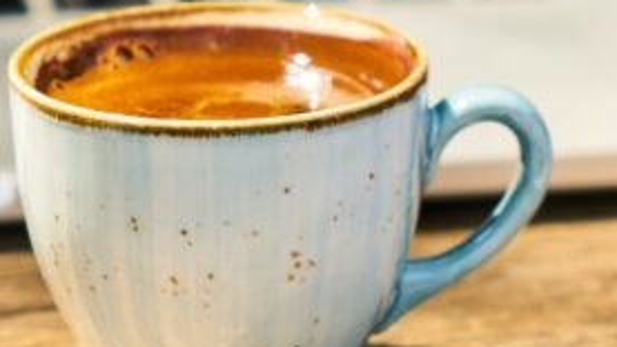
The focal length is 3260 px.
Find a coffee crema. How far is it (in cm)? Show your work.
Position in the image: (219, 72)
Opposite edges: (36, 76), (406, 67)
Size in pixels = √((406 - 36)² + (76 - 67)²) = 370 px
Real size ≈ 7.3 cm
Depth = focal length × real size / size in pixels = 3260 × 7.3 / 370 = 64.3 cm
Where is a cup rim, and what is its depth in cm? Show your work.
Position in the image: (206, 125)
Opposite edges: (10, 72), (424, 72)
Size in pixels = 424 - 10 = 414 px
Real size ≈ 7.8 cm
Depth = focal length × real size / size in pixels = 3260 × 7.8 / 414 = 61.4 cm
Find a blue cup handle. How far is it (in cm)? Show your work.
Position in the image: (504, 210)
Opposite edges: (379, 330), (517, 94)
Size in pixels = √((517 - 379)² + (330 - 94)²) = 273 px
Real size ≈ 5.5 cm
Depth = focal length × real size / size in pixels = 3260 × 5.5 / 273 = 65.7 cm
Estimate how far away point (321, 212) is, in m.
0.61
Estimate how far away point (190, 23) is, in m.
0.66
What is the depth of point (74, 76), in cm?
63.6
